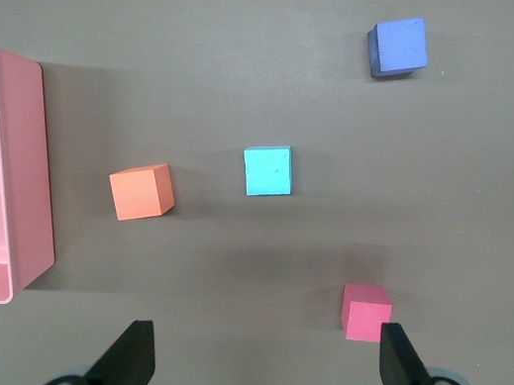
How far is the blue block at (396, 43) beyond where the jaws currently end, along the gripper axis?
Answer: Roughly 12.9 in ahead of the tips.
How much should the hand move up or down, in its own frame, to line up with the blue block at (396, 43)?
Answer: The gripper should go 8.3 in up.
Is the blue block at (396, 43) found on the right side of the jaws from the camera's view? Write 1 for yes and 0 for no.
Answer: 1
